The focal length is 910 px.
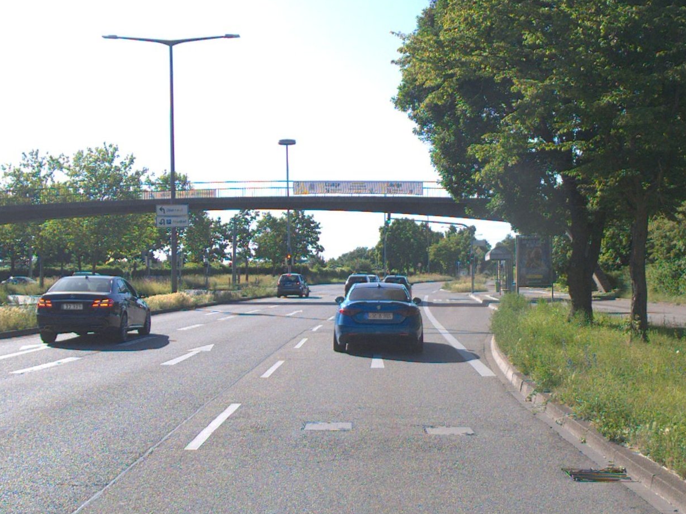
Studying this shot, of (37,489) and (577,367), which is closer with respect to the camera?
(37,489)

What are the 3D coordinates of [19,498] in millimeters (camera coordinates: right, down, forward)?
(-2287, 1634, 6487)

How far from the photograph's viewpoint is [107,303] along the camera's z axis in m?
19.9

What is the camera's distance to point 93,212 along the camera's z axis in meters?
58.5

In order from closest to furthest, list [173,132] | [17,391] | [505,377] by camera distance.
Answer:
[17,391]
[505,377]
[173,132]

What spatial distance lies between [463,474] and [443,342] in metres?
15.1

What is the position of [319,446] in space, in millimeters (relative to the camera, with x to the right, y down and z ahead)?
(-224, 1708, 8532)

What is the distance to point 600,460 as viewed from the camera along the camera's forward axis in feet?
26.0

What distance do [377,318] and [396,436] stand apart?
8900 mm

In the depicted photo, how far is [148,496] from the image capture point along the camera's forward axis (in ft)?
21.6

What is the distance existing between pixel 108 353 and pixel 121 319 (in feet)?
4.75

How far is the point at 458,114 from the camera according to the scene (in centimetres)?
2203

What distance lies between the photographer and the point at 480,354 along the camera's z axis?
1891cm

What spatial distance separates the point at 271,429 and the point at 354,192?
154 ft

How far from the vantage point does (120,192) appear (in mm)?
67056

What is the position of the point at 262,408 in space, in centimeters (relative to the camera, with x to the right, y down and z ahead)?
(-96, 174, 1094)

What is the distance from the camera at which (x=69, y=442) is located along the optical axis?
867 cm

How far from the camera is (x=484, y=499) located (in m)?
6.54

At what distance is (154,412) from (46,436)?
1747 mm

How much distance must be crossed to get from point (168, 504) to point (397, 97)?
62.6ft

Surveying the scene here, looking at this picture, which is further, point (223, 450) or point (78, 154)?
point (78, 154)

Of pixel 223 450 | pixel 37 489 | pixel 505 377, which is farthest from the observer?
pixel 505 377

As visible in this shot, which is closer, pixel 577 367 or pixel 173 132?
pixel 577 367
